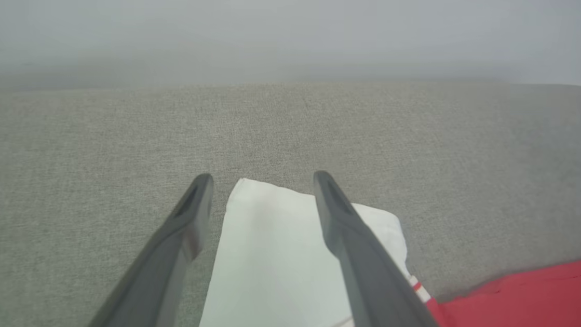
How big is the depth gap between the point at (404, 34) and the point at (83, 121)? -> by 0.180 m
The point at (374, 214) and the point at (301, 103): which is further from the camera? -> Looks like the point at (301, 103).
Please tell me whether the point at (68, 169) or the point at (53, 245) is farther from the camera. -> It would be the point at (68, 169).
Find the distance between the point at (27, 182) and the camera. -> Close to 0.172 m.
Judging from the image, how far is the point at (68, 169) from the point at (53, 245)? -> Close to 0.058 m.
